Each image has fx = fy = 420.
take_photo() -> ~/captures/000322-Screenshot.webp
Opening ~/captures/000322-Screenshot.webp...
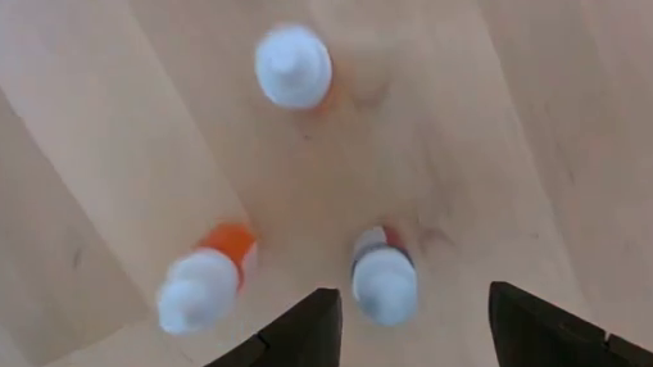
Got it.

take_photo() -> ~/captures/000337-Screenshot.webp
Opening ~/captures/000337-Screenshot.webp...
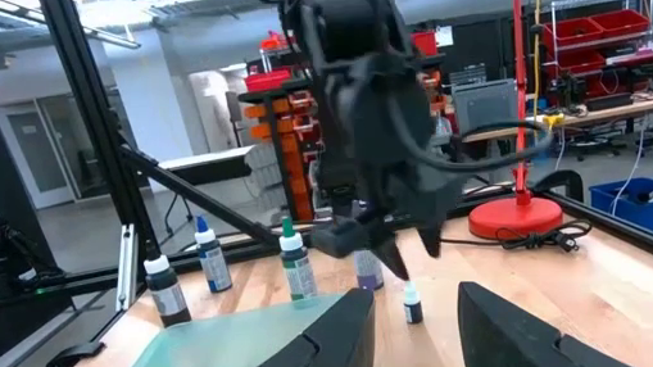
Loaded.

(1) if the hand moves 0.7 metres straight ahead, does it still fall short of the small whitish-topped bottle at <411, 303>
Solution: no
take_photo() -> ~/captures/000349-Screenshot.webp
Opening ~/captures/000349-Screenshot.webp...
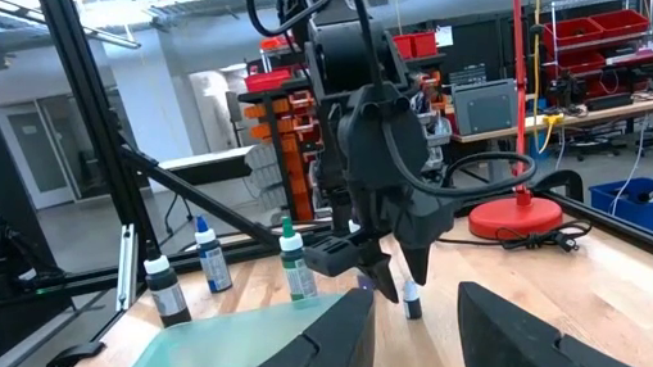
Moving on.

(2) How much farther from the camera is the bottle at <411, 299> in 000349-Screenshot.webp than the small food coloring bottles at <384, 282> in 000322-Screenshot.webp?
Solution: 0.354 metres
